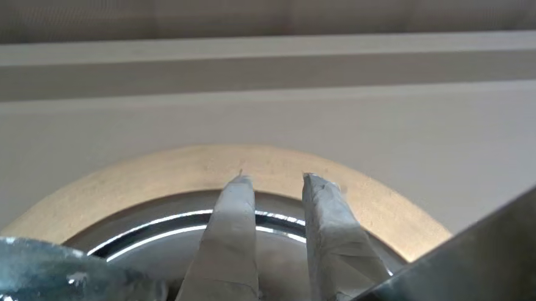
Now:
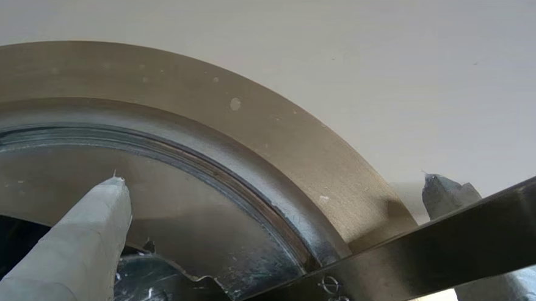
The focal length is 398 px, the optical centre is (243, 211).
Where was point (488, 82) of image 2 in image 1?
[533, 164]
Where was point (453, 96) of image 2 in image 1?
[506, 176]
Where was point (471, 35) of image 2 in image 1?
[515, 126]
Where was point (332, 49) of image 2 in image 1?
[406, 142]
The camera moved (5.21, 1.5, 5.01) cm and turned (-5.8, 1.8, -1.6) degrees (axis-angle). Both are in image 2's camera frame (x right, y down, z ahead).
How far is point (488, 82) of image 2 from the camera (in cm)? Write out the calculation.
In image 1: (533, 164)
Lens distortion: small
Corrected for the turn = (533, 164) rotated by (5.8, -1.8, 1.6) degrees = (520, 132)
Shift in y = 132 - 82 = 50 px
Pixels from centre = 132 - 211 = -79 px
Depth = (focal length * move down - pixels from centre * move ahead) / shift = (398 * 1.5 - (-79) * 5.01) / 50 = (597 - (-395.79)) / 50 = 992.79 / 50 = 19.9 cm
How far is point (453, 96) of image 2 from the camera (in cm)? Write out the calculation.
In image 1: (506, 176)
Lens distortion: small
Corrected for the turn = (506, 176) rotated by (5.8, -1.8, 1.6) degrees = (493, 143)
Shift in y = 143 - 96 = 47 px
Pixels from centre = 143 - 211 = -68 px
Depth = (focal length * move down - pixels from centre * move ahead) / shift = (398 * 1.5 - (-68) * 5.01) / 47 = (597 - (-340.68)) / 47 = 937.68 / 47 = 20.0 cm
